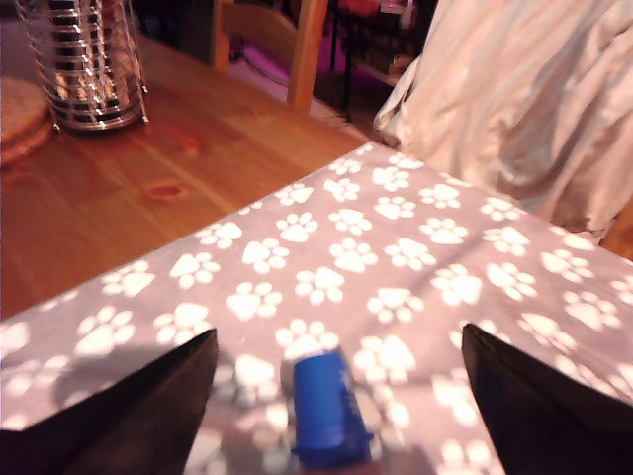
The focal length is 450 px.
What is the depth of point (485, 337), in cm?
11.8
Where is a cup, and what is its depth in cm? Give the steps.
Location: (332, 435)
Opposite edges: (295, 409), (358, 409)
Apparent span = 358 - 295 = 63 px
Actual span ≈ 2.7 cm
Depth = focal length × actual span / apparent span = 450 × 2.7 / 63 = 19.3 cm
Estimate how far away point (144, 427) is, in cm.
9.0
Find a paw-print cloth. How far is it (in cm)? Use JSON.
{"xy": [354, 262], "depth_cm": 30.8}
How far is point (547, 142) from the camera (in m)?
0.461
